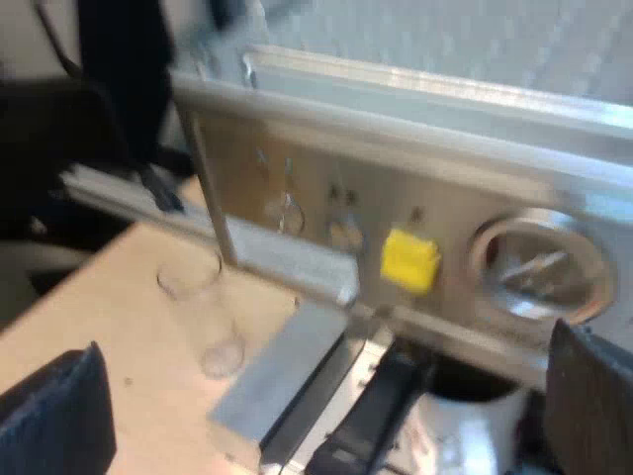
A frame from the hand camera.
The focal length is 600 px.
Q: Are the camera and the wooden table at (109, 328) less than 100 cm apart? Reply YES or NO.
A: YES
Q: Looking at this photo, is the mug at (465, 434) or the handle at (381, 411) farther from where the picture was taken? Answer in a sentence.
A: The mug is further away.
Q: Estimate how far the spot at pixel (431, 424) lies from the handle at (381, 411) in the physical scene. Answer in cm. Tell me briefly.
A: Looks like 7.1 cm.
Q: For this photo, is the spot at pixel (348, 331) or the spot at pixel (506, 177) closer to the camera? Tell me briefly.
A: The spot at pixel (506, 177).
Q: Say the depth of the spot at pixel (497, 316). Answer in cm. Tell me briefly.
A: About 22.1 cm from the camera.
